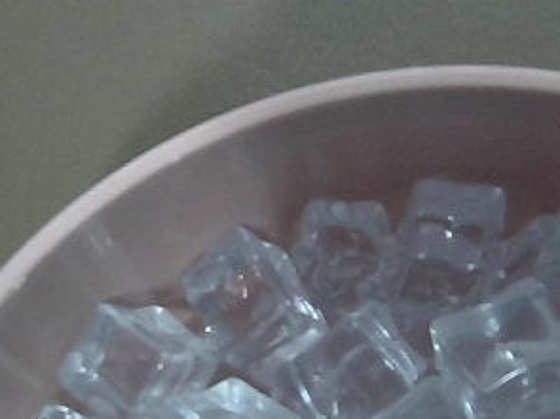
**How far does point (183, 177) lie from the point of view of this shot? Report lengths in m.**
About 0.148 m

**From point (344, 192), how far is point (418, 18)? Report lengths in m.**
About 0.076 m

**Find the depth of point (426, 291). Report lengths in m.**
About 0.187 m

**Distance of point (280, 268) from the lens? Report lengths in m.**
About 0.190 m

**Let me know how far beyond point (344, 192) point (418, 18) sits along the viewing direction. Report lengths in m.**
About 0.054 m

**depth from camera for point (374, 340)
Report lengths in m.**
About 0.184 m

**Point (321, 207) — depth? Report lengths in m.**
About 0.188 m

